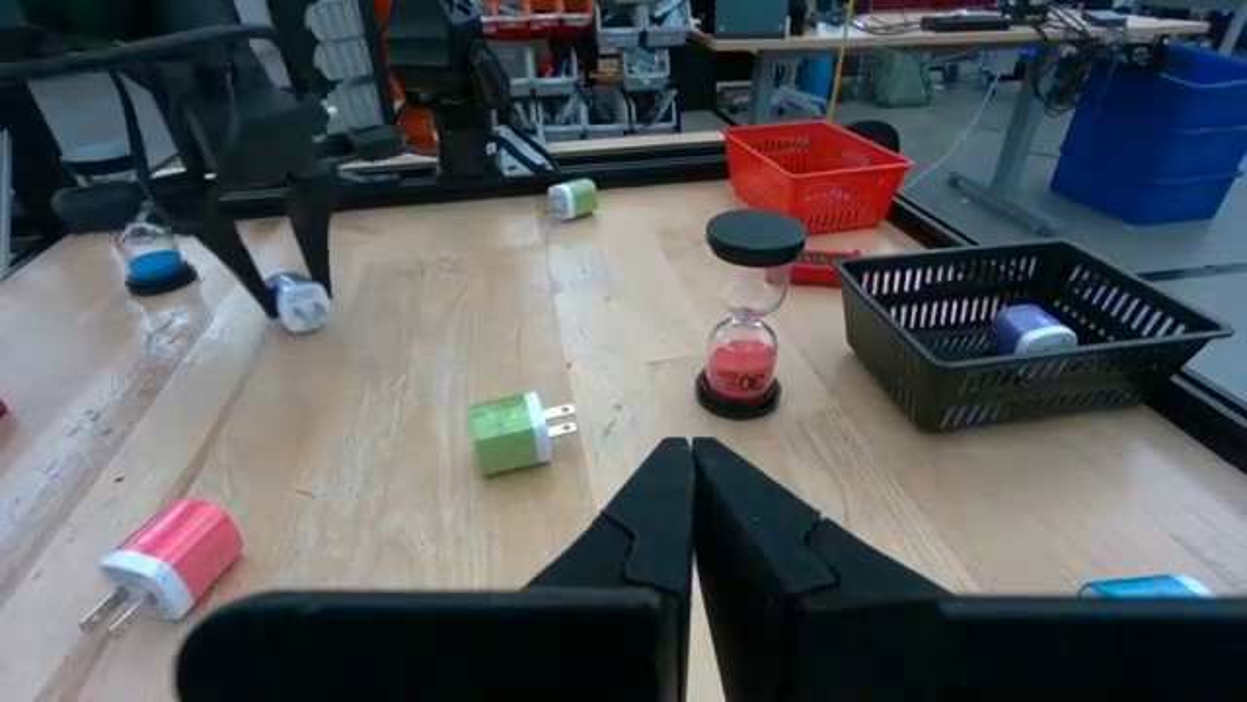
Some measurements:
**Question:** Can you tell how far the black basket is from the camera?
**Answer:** 34.5 cm

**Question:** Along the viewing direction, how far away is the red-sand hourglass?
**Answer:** 31.1 cm

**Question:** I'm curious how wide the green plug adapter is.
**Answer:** 3.5 cm

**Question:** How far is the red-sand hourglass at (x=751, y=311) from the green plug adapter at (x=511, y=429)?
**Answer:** 12.8 cm

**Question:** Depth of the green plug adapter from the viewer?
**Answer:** 28.7 cm

